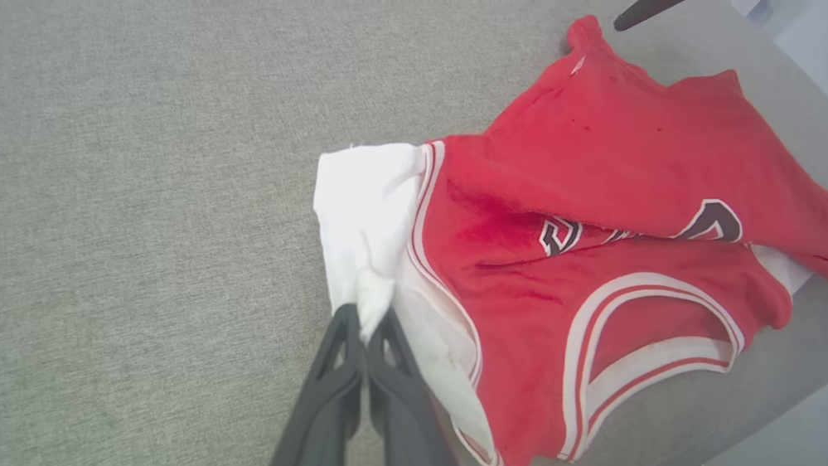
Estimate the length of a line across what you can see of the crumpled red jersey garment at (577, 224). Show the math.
Real size ≈ 20.8 cm
Opposite edges: (508, 106), (666, 377)
Apparent size = sqrt((666 - 508)^2 + (377 - 106)^2) = 314 px
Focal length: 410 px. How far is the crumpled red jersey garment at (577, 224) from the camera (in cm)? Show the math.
Distance from the camera = focal length * real size / apparent size = 410 * 20.8 / 314 = 27.2 cm
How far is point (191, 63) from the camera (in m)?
0.27
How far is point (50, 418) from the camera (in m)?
0.17
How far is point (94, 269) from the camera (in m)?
0.20
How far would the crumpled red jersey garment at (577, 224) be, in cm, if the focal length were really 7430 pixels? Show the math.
Distance from the camera = focal length * real size / apparent size = 7430 * 20.8 / 314 = 492.2 cm
